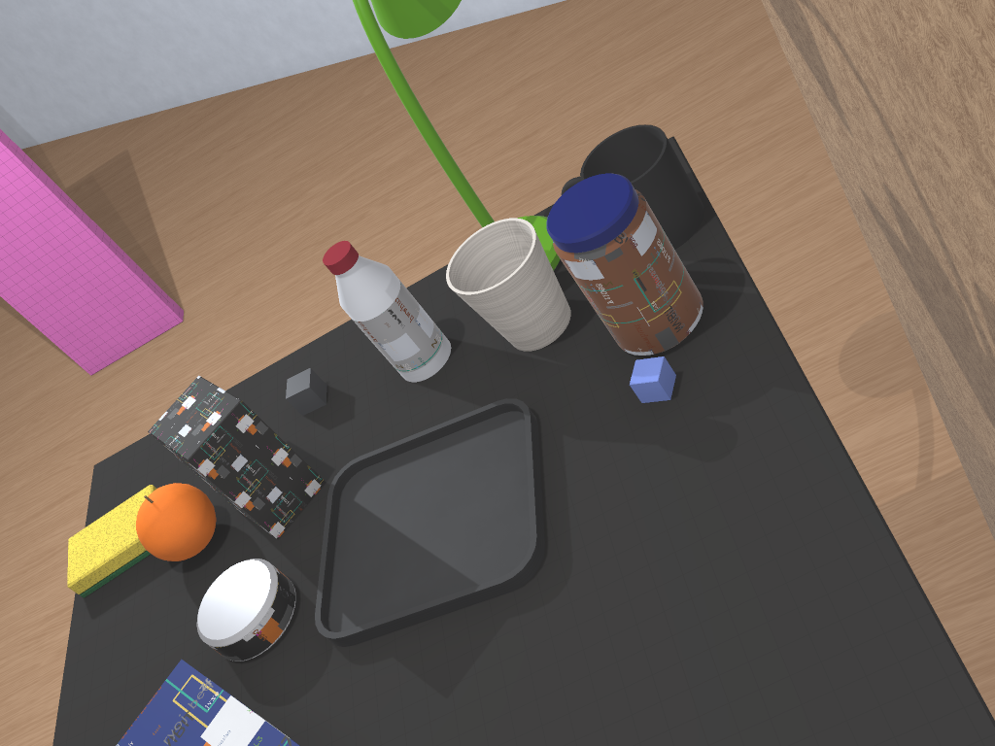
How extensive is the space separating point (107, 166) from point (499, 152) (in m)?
2.069

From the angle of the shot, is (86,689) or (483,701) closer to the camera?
(483,701)

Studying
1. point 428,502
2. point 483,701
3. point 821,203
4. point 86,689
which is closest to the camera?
point 483,701

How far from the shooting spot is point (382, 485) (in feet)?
3.482

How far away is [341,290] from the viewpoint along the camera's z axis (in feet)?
3.515

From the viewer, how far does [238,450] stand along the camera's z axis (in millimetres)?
1040

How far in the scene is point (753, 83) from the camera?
280.0 centimetres

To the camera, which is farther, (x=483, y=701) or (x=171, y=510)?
(x=171, y=510)

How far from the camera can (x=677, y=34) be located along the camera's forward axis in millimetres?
3105

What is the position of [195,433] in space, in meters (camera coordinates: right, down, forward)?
(-0.263, 0.053, 1.031)

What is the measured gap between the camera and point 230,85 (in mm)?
4395

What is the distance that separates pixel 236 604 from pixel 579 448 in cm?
32.1

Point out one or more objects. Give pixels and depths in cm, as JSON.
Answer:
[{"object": "sponge", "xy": [106, 547], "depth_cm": 118.0}, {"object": "cup", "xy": [521, 296], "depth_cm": 102.3}]

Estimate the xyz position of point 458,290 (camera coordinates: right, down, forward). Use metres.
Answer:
(-0.034, -0.071, 1.030)

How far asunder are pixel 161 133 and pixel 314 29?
34.03 inches

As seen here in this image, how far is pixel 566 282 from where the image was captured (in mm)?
1118

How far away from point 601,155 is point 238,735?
1.928 feet

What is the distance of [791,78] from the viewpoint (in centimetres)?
273.7
